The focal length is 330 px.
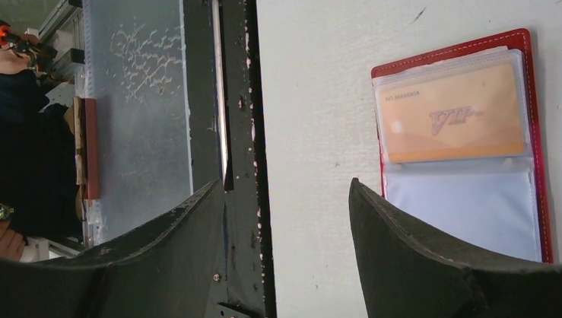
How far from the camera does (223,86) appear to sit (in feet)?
1.275

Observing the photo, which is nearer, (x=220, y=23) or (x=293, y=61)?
(x=293, y=61)

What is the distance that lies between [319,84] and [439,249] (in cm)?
24.1

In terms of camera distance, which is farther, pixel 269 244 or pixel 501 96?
pixel 269 244

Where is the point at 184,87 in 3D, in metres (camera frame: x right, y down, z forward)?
(-0.129, -0.097, 0.441)

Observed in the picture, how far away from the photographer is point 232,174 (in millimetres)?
385

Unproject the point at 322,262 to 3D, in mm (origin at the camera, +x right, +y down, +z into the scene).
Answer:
(38, 96, 306)

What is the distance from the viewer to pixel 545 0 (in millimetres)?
187

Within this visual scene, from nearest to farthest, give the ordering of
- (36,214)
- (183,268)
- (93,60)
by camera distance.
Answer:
1. (183,268)
2. (93,60)
3. (36,214)

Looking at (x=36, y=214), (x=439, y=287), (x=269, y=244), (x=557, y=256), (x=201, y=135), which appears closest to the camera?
(x=439, y=287)

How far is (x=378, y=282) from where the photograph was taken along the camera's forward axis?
0.104 meters

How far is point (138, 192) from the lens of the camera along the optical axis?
545mm

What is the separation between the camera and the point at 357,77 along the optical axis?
273mm

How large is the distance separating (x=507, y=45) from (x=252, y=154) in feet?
0.809

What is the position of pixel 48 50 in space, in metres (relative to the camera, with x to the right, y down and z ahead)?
(-0.526, -0.245, 0.741)

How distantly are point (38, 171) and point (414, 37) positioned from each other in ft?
3.268

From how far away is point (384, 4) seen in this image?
25.4cm

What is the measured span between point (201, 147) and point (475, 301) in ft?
1.285

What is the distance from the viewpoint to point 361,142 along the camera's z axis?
27.3 centimetres

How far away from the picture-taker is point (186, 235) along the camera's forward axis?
96 millimetres

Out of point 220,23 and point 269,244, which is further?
point 220,23

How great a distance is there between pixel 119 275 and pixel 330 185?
0.249 m

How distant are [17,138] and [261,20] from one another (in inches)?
33.32
